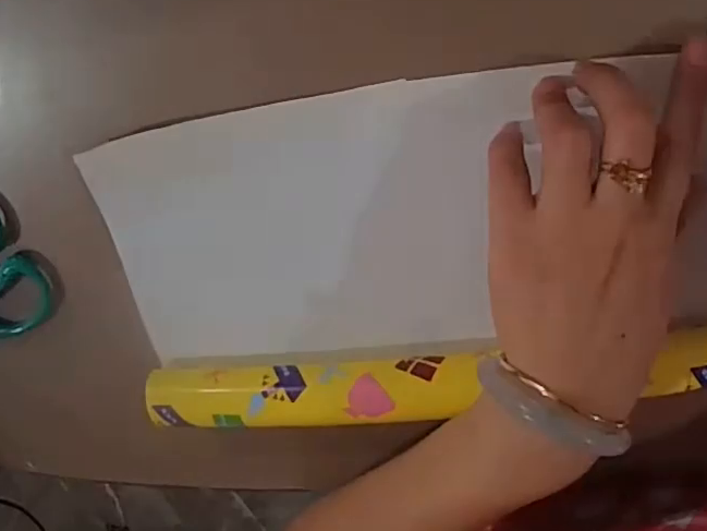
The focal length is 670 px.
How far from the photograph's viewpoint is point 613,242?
218 mm

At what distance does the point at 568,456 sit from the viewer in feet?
0.76

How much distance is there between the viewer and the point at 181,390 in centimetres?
32.6

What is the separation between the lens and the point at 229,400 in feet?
1.05

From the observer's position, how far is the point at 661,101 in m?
0.23
